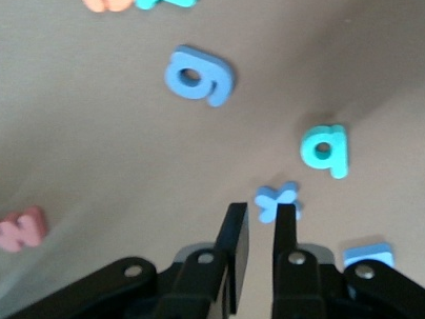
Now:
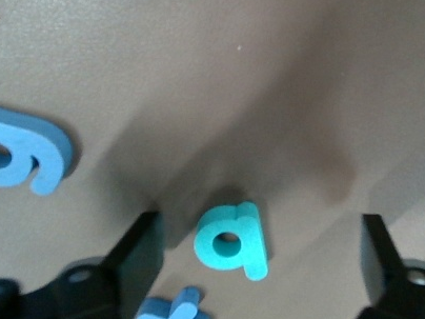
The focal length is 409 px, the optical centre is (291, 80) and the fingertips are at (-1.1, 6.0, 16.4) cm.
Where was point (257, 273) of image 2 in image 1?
[339, 173]
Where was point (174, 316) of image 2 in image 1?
[279, 198]
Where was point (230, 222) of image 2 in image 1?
[326, 135]
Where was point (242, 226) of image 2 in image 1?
[334, 139]
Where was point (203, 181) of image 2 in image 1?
[311, 106]
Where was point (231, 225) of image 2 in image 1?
[327, 138]
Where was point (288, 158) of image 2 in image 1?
[369, 95]
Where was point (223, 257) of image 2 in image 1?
[318, 159]
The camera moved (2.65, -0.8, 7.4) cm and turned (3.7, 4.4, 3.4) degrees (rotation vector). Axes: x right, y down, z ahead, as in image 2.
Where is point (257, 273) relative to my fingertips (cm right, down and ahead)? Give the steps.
In image 1: (339, 173)
Lens distortion: small
With the camera's turn undone = (339, 173) rotated by (-3.7, -4.4, -3.4) degrees = (314, 198)
Shift in y = 198 - 273 = -75 px
Pixels from centre = 198 - 80 = 118 px
Depth = (focal length · move down - pixels from centre · move ahead) / shift = (409 · (-0.8) - 118 · 7.4) / (-75) = (-327.2 - 873.2) / (-75) = -1200.4 / (-75) = 16.0 cm
Right of the camera = (x - centre x) · depth / focal length = (257 - 291) · 16.0 / 409 = -1.3 cm
Down from the camera = (y - centre y) · depth / focal length = (273 - 80) · 16.0 / 409 = 7.6 cm
From the fingertips = (right, down, depth) - fingertips = (-1.3, 7.6, 16.0) - (-1.1, 6.0, 16.4) = (-0.2, 1.6, -0.4) cm
Between the fingers? maybe
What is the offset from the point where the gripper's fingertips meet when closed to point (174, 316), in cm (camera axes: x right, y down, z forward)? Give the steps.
In image 1: (279, 198)
Lens distortion: small
With the camera's turn undone = (279, 198) rotated by (-3.7, -4.4, -3.4) degrees = (255, 229)
Shift in y = 229 - 316 = -87 px
Pixels from centre = 229 - 80 = 149 px
Depth = (focal length · move down - pixels from centre · move ahead) / shift = (409 · (-0.8) - 149 · 7.4) / (-87) = (-327.2 - 1102.6) / (-87) = -1429.8 / (-87) = 16.4 cm
Right of the camera ≈ -4.8 cm
Down from the camera ≈ 9.6 cm
From the fingertips = (right, down, depth) - fingertips = (-4.8, 9.6, 16.4) - (-1.1, 6.0, 16.4) = (-3.7, 3.6, 0.0) cm
Between the fingers? no
